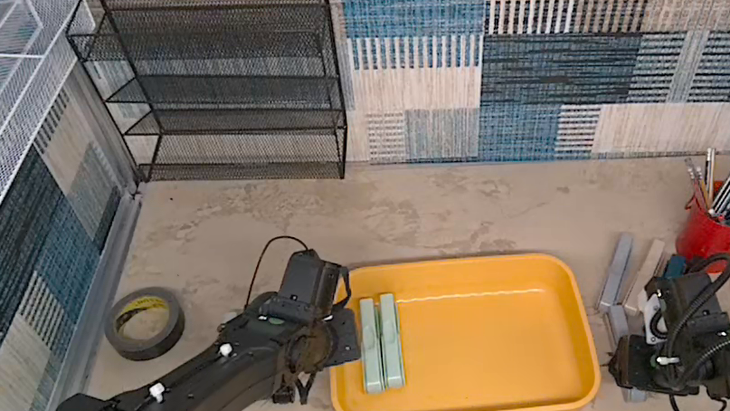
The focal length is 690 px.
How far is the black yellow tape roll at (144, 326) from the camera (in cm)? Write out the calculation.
Physical span ≈ 11.5 cm
Endpoints: (105, 326), (183, 326)
Apparent span = 183 - 105 = 78 px
Distance from the camera = focal length * physical span / apparent span = 690 * 11.5 / 78 = 101.7 cm
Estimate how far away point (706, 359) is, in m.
0.702
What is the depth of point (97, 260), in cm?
116.7
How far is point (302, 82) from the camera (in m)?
1.131
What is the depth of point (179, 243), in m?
1.133
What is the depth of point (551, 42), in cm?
108.5
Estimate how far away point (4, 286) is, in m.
0.910
